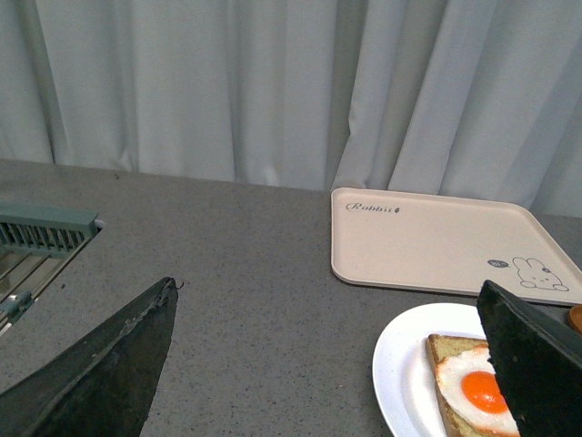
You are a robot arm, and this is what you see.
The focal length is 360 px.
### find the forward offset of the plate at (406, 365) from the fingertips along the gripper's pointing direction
17.8 centimetres

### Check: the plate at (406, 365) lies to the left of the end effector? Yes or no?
No

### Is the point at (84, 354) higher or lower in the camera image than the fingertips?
Lower

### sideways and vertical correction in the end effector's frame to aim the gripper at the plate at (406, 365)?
11.3 centimetres to the right, 25.6 centimetres down

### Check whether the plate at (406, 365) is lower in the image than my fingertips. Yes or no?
Yes

